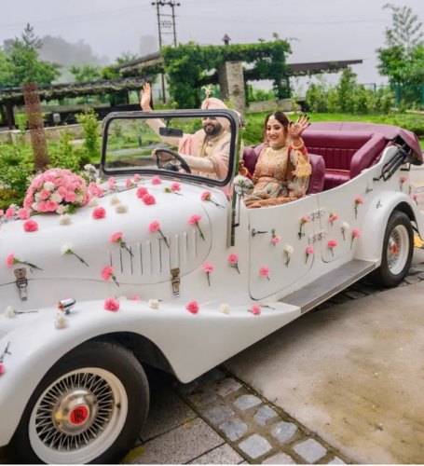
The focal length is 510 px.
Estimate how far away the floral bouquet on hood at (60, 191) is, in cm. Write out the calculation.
Edge pixels: (24, 197), (90, 197)
Real size ≈ 37.2 cm
Size in pixels = 90 - 24 = 66 px
Distance from the camera = focal length * real size / size in pixels = 510 * 37.2 / 66 = 287.5 cm
